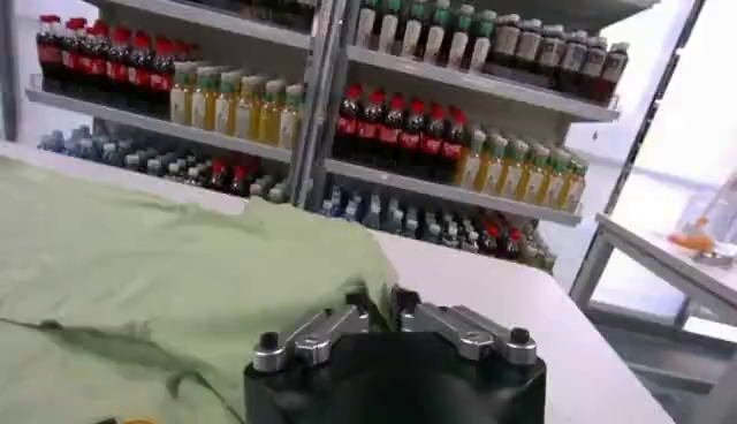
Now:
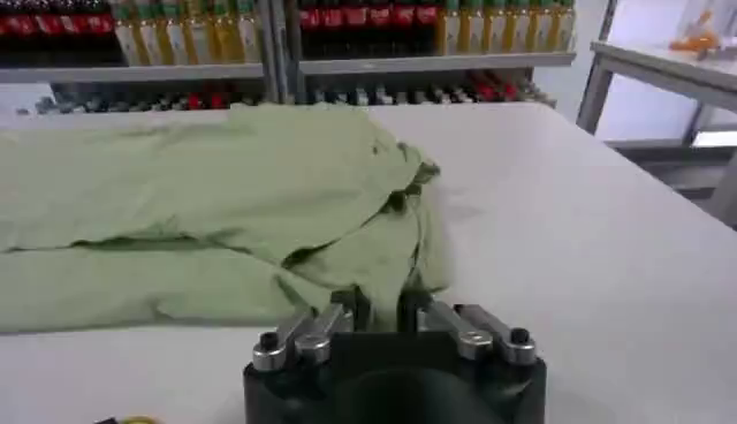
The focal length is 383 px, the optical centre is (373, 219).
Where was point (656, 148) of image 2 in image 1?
[648, 321]
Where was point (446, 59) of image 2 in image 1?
[460, 191]
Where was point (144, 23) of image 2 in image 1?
[198, 91]
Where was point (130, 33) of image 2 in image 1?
[183, 96]
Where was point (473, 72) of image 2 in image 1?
[484, 208]
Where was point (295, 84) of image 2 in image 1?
[316, 176]
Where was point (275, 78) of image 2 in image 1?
[300, 167]
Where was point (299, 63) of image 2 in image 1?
[325, 160]
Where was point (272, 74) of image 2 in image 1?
[298, 162]
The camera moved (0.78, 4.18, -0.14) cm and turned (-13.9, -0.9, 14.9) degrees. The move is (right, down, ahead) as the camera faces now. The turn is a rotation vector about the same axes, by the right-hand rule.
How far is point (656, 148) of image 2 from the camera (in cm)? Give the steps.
Same point in image 1: (648, 321)
Lens distortion: small
Corrected for the turn = (648, 321) rotated by (13.9, 0.9, -14.9) degrees = (659, 153)
Parallax in y = 153 − 148 = 5 px, too small to triangulate
Depth by eye ≈ 213.6 cm
